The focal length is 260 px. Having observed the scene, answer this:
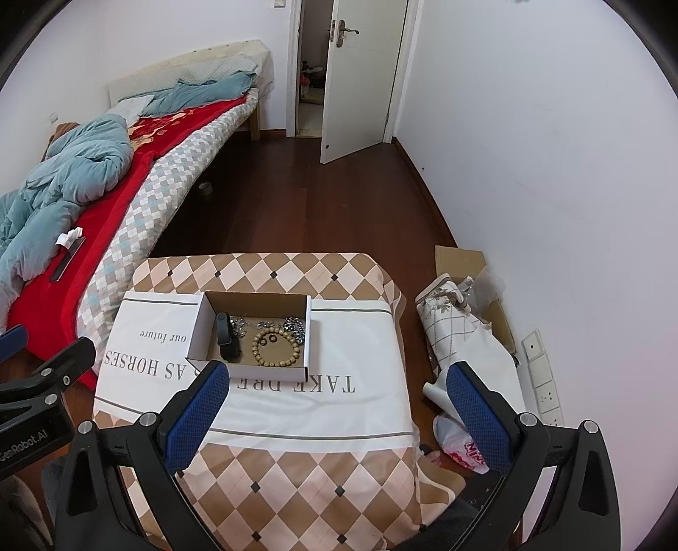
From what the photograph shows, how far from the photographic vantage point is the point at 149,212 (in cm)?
60.7

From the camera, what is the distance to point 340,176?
1624 mm

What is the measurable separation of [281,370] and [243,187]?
1.44 metres

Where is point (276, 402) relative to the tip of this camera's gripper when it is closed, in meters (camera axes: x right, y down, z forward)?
(-0.094, 0.138, 0.236)

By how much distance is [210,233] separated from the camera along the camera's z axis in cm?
120.2

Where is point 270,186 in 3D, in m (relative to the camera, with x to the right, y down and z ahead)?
(-0.408, -0.624, 1.489)

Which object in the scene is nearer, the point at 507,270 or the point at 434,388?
the point at 434,388

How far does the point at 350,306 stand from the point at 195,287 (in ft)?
1.03

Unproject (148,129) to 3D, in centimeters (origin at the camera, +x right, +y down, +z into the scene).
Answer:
(-116.7, -98.3, 107.4)

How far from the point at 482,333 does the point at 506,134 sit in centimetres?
76.0

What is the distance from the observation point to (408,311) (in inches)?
40.70

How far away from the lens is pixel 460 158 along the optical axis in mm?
1084

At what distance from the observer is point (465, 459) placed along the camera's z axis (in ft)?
1.90

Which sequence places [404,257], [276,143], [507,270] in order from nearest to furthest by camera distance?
[507,270] < [404,257] < [276,143]

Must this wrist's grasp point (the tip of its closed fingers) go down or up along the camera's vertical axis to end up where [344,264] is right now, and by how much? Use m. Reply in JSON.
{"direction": "up", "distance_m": 0.085}

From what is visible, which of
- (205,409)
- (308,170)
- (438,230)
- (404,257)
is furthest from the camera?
(308,170)

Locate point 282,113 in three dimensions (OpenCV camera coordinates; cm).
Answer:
(-46.6, -149.0, 184.1)

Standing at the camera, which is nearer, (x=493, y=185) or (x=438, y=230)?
(x=493, y=185)

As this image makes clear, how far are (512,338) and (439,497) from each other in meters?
0.65

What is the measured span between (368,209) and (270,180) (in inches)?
26.15

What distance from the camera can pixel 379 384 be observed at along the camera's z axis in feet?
1.31

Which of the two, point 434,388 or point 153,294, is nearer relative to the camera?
point 153,294

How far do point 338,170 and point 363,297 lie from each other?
4.731ft

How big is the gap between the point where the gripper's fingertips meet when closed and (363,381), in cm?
29.5

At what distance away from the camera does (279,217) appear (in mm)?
1314

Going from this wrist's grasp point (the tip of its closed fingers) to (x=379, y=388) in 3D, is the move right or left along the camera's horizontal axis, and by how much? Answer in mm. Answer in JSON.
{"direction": "right", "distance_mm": 67}

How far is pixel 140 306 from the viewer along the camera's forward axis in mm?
432
